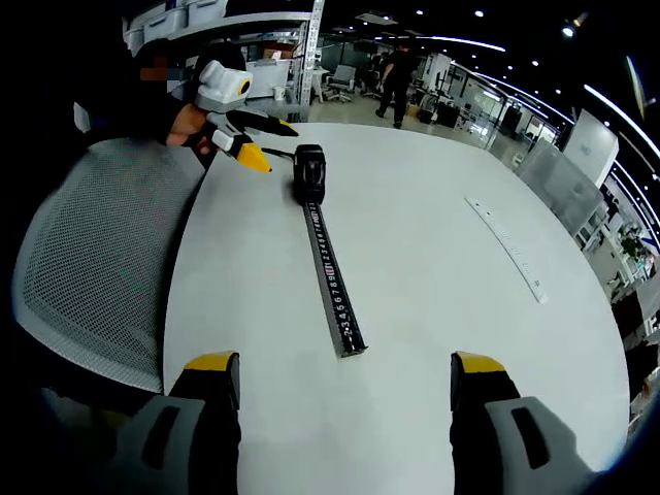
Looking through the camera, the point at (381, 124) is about 283.2 cm away.
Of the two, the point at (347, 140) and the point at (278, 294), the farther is the point at (347, 140).
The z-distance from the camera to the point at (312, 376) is 19.1 cm.
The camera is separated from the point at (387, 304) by 25.4 cm.
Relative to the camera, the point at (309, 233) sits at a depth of 30.7 cm.
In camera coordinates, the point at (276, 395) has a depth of 17.3 cm.
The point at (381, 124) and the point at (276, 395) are 344.7 cm apart.
